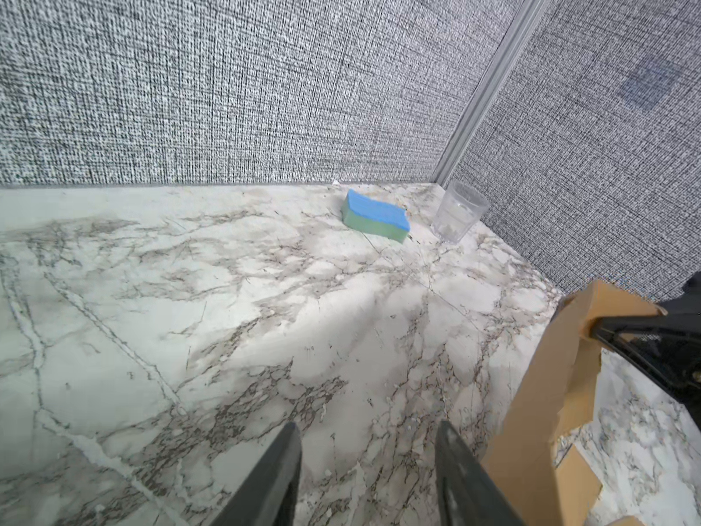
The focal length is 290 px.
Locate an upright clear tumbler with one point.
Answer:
(459, 217)

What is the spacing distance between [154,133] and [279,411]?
0.361m

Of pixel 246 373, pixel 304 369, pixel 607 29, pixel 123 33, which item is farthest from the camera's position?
pixel 607 29

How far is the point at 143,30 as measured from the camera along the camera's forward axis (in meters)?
0.333

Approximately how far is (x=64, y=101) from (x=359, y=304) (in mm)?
376

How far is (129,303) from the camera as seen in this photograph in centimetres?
26.9

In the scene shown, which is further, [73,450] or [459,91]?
[459,91]

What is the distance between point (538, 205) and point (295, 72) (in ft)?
1.934

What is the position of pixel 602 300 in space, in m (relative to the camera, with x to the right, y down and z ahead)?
(0.173, 0.024, 0.192)

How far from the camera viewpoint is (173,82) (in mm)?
374

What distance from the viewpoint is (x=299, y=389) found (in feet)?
0.870

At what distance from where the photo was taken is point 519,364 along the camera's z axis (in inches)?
15.46

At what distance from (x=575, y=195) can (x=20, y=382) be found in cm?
85.0

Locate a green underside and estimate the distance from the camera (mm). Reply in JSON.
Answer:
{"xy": [376, 220], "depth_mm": 476}

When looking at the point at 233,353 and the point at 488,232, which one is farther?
the point at 488,232

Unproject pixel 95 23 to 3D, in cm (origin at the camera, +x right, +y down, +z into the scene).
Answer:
(-25.1, -22.0, 31.1)

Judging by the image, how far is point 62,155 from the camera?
0.353 metres

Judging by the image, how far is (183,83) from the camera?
0.380 m

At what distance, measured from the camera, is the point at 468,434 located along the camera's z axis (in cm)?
28.9
